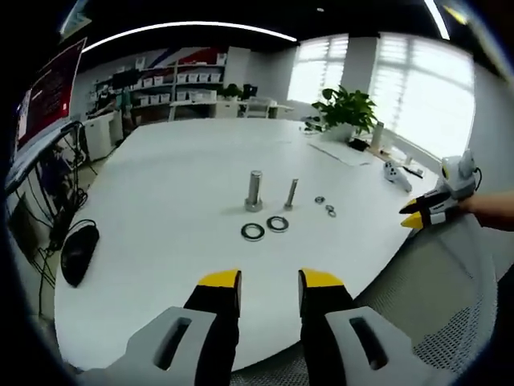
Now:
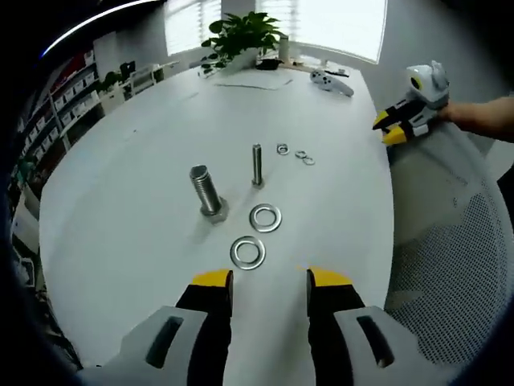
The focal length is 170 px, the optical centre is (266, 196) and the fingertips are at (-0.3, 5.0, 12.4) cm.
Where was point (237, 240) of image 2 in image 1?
[253, 223]
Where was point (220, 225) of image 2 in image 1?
[249, 213]
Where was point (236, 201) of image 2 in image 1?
[269, 208]
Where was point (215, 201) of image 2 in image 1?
[255, 196]
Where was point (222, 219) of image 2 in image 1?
[253, 210]
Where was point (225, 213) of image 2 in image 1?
[257, 209]
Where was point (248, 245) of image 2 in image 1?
[256, 229]
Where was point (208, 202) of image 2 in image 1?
[251, 193]
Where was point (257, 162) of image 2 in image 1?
[292, 190]
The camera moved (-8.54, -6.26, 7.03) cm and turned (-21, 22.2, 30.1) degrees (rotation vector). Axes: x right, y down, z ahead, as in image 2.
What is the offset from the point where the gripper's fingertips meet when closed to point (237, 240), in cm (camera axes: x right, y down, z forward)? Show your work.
Match in image 1: (253, 223)
Lens distortion: small
Without the rotation = (253, 223) rotated by (21, -22.2, -30.1) degrees = (184, 184)
Parallax in y = 184 − 240 = -56 px
Pixels from centre = 184 − 196 = -12 px
Depth = (focal length × move down − pixels from centre × move ahead) / parallax = (170 × (-6.26) − (-12) × 7.03) / (-56) = (-1064.2 − (-84.36)) / (-56) = -979.84 / (-56) = 17.5 cm
Right of the camera = (x − centre x) × depth / focal length = (237 − 266) × 17.5 / 170 = -3.0 cm
Down from the camera = (y − centre y) × depth / focal length = (240 − 196) × 17.5 / 170 = 4.5 cm
Offset = (right, down, depth) − fingertips = (-3.0, 4.5, 17.5) − (-0.3, 5.0, 12.4) = (-2.7, -0.5, 5.1) cm
Between the fingers? no
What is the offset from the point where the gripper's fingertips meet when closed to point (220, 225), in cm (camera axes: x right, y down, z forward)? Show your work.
Match in image 1: (249, 213)
Lens distortion: small
Without the rotation = (249, 213) rotated by (21, -22.2, -30.1) degrees = (173, 176)
Parallax in y = 176 − 225 = -49 px
Pixels from centre = 176 − 196 = -20 px
Depth = (focal length × move down − pixels from centre × move ahead) / parallax = (170 × (-6.26) − (-20) × 7.03) / (-49) = (-1064.2 − (-140.6)) / (-49) = -923.6 / (-49) = 18.8 cm
Right of the camera ≈ -5.2 cm
Down from the camera ≈ 3.4 cm
Offset = (right, down, depth) − fingertips = (-5.2, 3.4, 18.8) − (-0.3, 5.0, 12.4) = (-4.9, -1.6, 6.4) cm
Between the fingers? no
